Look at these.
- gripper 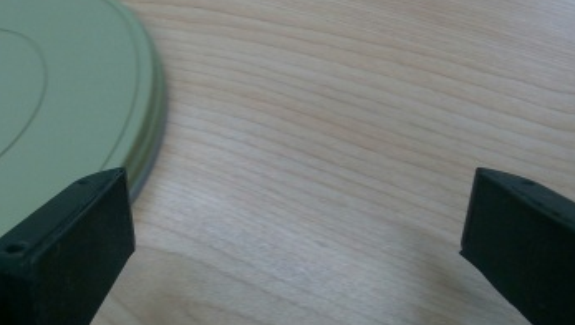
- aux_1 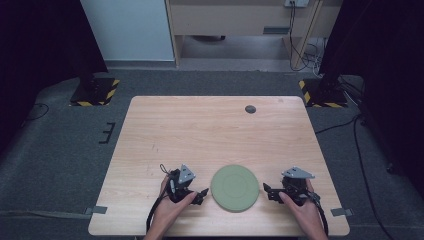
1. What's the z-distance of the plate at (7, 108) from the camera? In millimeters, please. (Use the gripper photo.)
127 mm
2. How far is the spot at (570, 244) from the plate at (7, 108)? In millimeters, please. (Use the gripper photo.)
168 mm
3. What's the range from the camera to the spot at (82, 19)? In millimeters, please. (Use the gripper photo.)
151 mm
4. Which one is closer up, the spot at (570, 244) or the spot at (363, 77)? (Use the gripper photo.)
The spot at (570, 244)
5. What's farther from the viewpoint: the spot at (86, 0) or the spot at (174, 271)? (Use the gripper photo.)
The spot at (86, 0)
